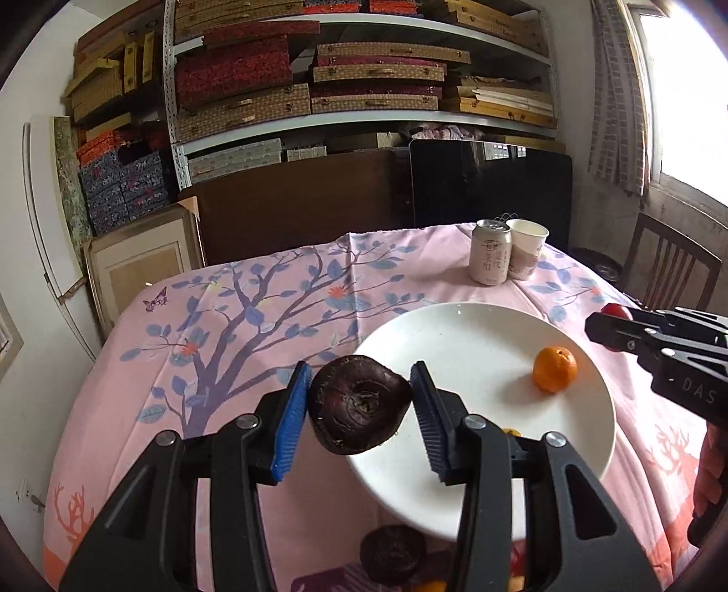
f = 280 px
Measured from the camera, the closer of pixel column 150, row 415 and pixel column 529, row 158 is pixel column 150, row 415.
Pixel column 145, row 201 has a depth from the camera of 92.4 cm.
The range from the camera to pixel column 339, row 252 is 50.4 cm.
Seen from the camera, pixel column 193, row 386 lies at a depth of 26.9 cm.
Comparing how far pixel column 411, row 328 and pixel column 419, row 393 are from the camera, the nearer is pixel column 419, row 393.
Between pixel column 529, row 158 and pixel column 150, row 415, the distance is 152.7 cm.
